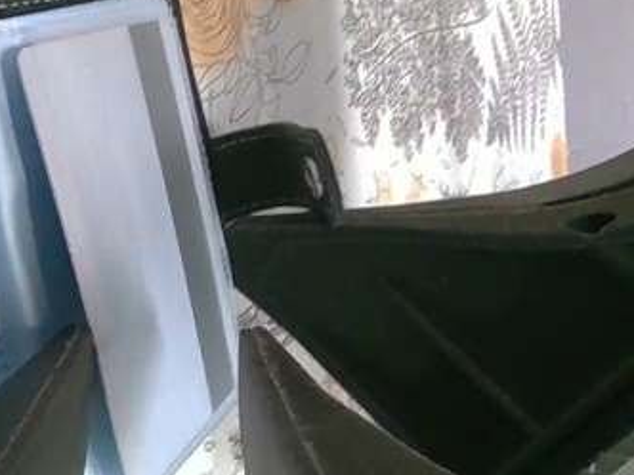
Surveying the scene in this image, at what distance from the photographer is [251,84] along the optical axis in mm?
220

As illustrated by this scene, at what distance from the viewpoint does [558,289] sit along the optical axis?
179 mm

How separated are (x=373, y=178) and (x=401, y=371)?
0.109m

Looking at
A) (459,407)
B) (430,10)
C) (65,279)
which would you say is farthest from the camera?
(430,10)

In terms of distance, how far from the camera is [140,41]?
0.529 feet

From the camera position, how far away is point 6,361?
0.431 ft

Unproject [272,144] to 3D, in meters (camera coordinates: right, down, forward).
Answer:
(-0.011, -0.022, 0.191)

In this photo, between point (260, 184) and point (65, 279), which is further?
point (260, 184)

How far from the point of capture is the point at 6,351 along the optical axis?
131 mm

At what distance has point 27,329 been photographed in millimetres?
134

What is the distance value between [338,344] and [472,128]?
0.211 metres

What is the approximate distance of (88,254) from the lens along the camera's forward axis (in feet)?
0.465

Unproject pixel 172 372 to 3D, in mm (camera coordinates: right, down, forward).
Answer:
(-30, 28, 164)

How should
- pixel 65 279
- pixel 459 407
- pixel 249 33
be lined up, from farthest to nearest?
pixel 249 33 → pixel 459 407 → pixel 65 279

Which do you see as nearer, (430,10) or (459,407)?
(459,407)

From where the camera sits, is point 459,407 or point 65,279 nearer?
point 65,279

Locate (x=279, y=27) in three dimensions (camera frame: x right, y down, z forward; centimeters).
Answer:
(-1.1, -5.9, 23.2)

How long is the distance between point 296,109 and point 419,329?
0.083m

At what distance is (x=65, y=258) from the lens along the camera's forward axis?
5.54 inches

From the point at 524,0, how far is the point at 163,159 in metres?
0.339

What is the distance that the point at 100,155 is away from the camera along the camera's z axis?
0.146 meters

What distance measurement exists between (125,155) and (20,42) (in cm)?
2.9

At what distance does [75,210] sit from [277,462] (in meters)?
0.063
